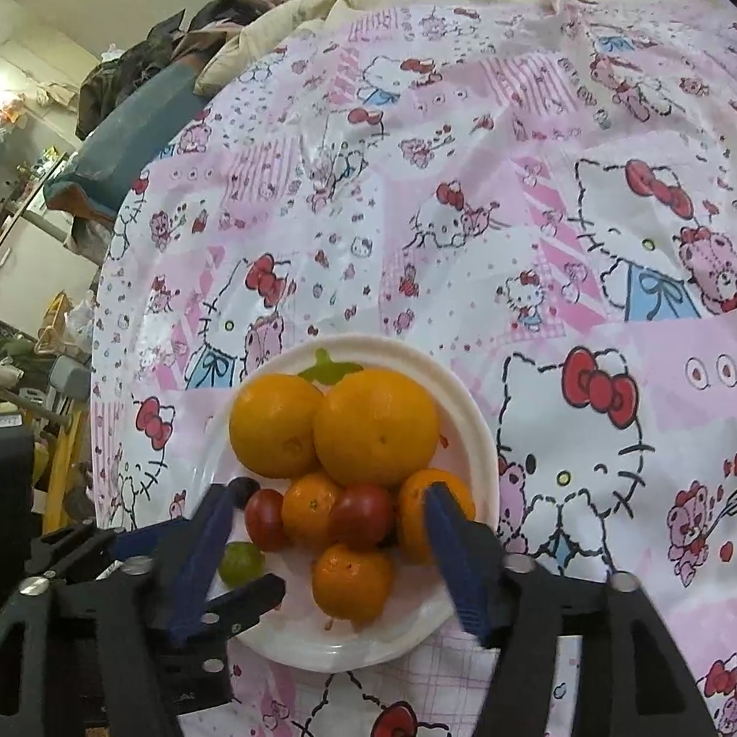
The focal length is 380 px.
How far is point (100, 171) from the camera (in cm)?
36.9
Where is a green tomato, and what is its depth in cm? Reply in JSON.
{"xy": [240, 564], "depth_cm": 20.3}
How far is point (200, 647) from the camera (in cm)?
10.7
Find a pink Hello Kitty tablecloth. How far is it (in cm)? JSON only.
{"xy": [621, 230], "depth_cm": 16.5}
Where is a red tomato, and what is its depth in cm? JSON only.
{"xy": [362, 514], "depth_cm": 16.6}
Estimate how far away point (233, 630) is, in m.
0.131
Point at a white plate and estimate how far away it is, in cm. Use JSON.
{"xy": [473, 428], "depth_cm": 17.8}
